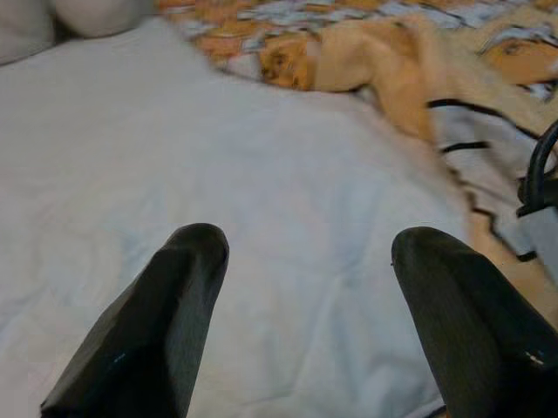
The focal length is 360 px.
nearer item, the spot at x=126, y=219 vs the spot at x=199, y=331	the spot at x=199, y=331
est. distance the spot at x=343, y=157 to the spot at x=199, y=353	0.318 metres
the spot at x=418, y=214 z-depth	0.308 metres
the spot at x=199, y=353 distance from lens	0.083 metres
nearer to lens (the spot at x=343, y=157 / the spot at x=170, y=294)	the spot at x=170, y=294
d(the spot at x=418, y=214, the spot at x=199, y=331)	0.266 metres
